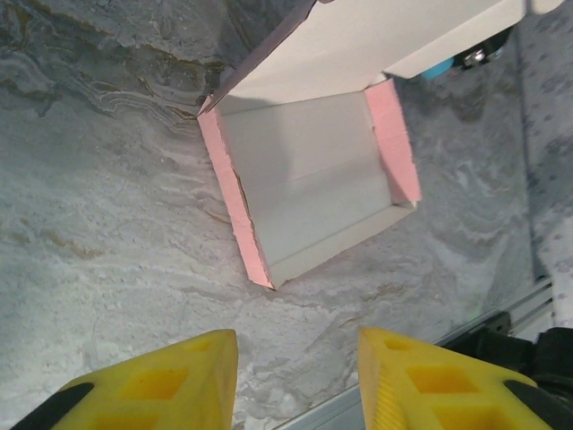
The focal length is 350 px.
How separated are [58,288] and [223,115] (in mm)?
164

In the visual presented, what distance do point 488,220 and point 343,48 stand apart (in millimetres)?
425

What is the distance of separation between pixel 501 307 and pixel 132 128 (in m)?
0.582

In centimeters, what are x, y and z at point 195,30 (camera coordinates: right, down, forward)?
(-7.2, -14.1, 26.5)

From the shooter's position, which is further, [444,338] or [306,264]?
[444,338]

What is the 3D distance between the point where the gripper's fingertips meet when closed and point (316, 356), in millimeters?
252

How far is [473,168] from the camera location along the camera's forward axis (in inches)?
20.15

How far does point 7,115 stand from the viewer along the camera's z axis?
0.644ft

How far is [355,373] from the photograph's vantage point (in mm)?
355

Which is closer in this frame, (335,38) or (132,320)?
(335,38)

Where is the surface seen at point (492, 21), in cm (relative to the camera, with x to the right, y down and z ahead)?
(15.5, -14.8, 26.6)

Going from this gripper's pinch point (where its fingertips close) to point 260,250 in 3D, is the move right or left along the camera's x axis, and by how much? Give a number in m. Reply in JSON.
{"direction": "left", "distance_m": 0.023}

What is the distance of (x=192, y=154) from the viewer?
10.24 inches

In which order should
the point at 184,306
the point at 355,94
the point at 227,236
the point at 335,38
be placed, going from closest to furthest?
the point at 335,38 → the point at 184,306 → the point at 227,236 → the point at 355,94

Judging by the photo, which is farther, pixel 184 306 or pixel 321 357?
pixel 321 357

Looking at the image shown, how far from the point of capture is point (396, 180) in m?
0.383

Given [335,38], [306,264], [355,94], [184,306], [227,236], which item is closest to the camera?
[335,38]

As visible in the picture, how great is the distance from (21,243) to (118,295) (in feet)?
0.204

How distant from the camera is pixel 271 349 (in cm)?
29.6

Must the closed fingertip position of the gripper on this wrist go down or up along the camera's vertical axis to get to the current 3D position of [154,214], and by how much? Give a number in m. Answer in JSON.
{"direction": "up", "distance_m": 0.036}

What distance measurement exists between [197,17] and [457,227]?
1.327ft

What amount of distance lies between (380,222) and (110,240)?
25.6 centimetres

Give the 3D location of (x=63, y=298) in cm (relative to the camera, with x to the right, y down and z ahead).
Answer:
(-13.7, 5.0, 20.9)

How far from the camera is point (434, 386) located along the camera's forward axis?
0.231 feet

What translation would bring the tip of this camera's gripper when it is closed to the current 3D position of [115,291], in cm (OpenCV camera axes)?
(-11.5, 1.4, 13.3)

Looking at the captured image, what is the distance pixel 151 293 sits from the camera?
0.786 feet

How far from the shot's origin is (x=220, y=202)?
0.895 ft
